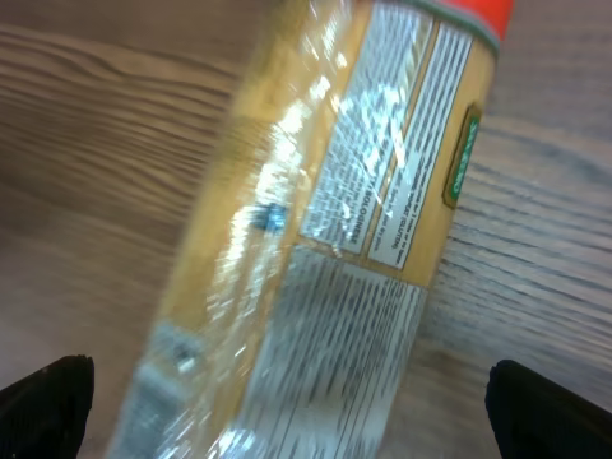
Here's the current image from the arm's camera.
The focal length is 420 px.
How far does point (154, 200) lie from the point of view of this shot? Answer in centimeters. 17.4 cm.
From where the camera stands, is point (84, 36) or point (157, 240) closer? Point (157, 240).
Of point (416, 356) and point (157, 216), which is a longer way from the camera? Point (157, 216).
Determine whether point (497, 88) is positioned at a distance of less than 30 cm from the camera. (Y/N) Y.
